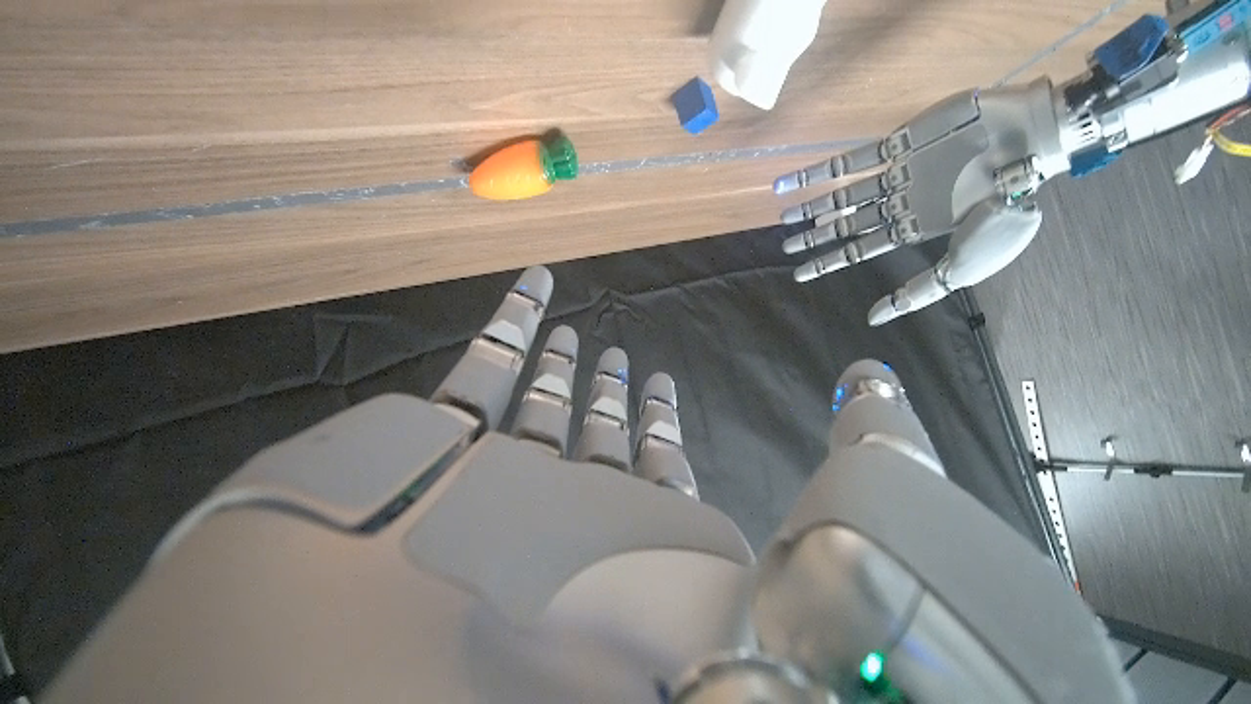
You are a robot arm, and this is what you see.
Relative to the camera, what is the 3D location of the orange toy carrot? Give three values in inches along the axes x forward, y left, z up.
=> [13.8, 3.1, 5.6]
